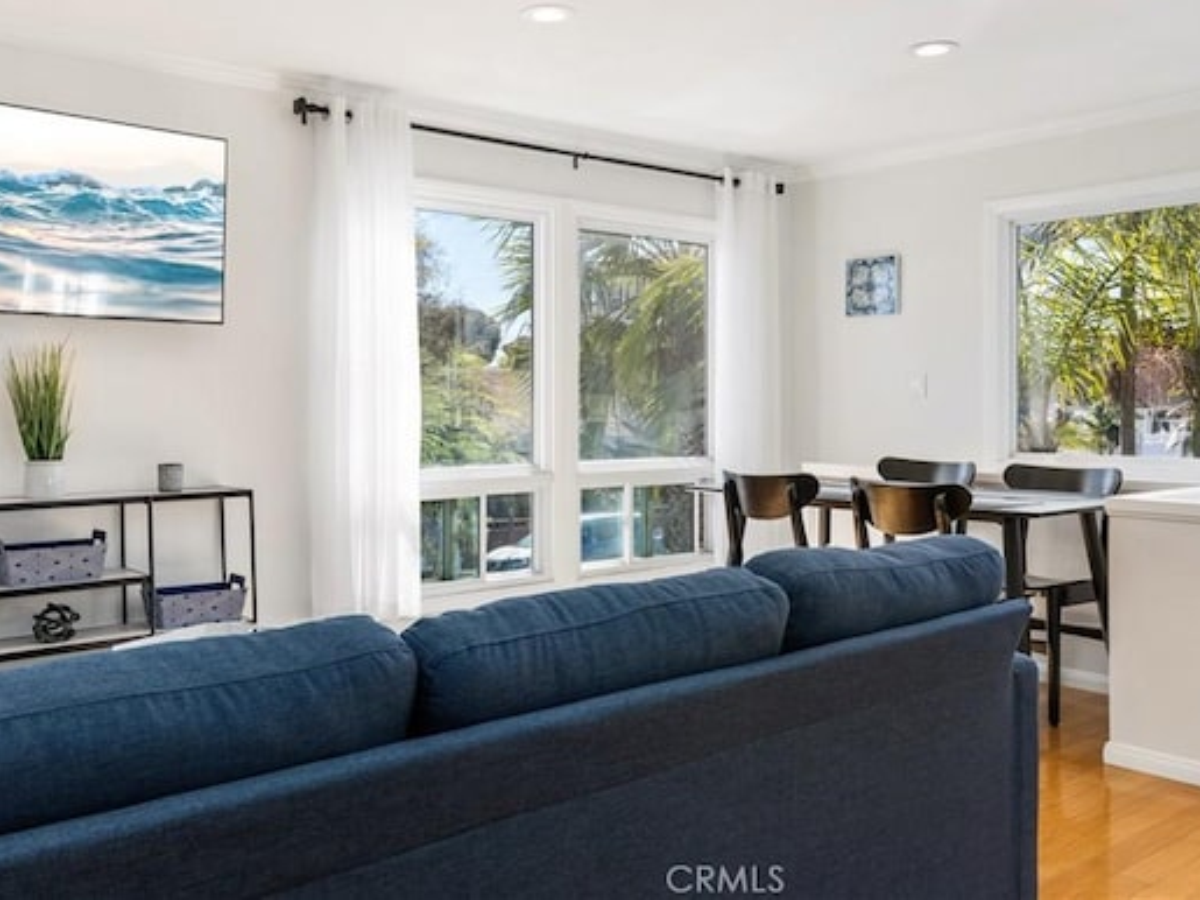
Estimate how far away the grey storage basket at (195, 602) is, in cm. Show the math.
Opposite edges: (145, 610), (248, 595)
Actual span ≈ 35.9 cm
Span in pixels = √((248 - 145)² + (610 - 595)²) = 104 px
Focal length ≈ 1130 px
Distance from the camera = focal length × actual span / span in pixels = 1130 × 35.9 / 104 = 390.1 cm
